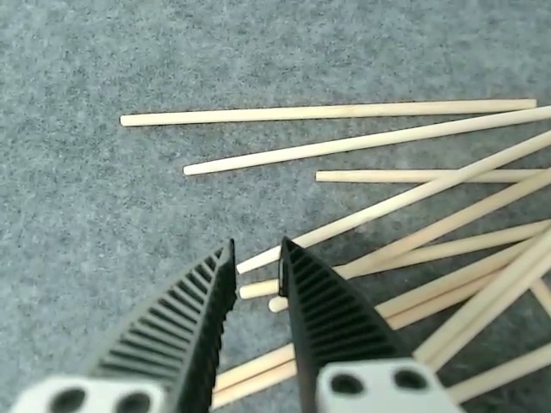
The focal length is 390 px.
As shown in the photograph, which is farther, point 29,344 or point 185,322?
point 29,344

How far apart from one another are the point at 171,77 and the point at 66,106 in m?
0.056

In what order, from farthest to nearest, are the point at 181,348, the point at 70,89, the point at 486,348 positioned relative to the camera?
the point at 70,89, the point at 486,348, the point at 181,348

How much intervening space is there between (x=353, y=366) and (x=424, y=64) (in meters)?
0.143

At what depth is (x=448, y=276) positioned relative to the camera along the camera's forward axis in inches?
5.62

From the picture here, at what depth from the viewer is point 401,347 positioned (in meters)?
0.083

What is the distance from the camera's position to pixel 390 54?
17.6 centimetres

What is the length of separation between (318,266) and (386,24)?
129 millimetres

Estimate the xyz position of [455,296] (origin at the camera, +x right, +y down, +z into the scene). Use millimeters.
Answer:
(67, 34, 140)

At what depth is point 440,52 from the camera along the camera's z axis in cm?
17.3

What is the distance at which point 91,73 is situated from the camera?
0.653ft

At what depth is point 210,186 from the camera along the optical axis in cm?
17.3

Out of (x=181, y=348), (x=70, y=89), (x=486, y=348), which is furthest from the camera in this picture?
(x=70, y=89)

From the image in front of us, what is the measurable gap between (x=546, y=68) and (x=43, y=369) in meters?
0.246

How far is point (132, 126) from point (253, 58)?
6.6 cm

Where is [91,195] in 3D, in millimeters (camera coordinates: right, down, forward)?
(-81, -3, 181)

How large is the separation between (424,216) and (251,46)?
4.37 inches

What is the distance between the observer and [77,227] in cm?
17.8

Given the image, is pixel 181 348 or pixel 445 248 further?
pixel 445 248

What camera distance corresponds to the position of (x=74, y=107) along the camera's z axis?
0.642 ft

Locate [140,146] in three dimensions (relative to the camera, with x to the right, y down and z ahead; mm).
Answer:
(-59, -26, 184)

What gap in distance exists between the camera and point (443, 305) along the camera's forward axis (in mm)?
140

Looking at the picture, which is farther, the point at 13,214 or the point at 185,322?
the point at 13,214
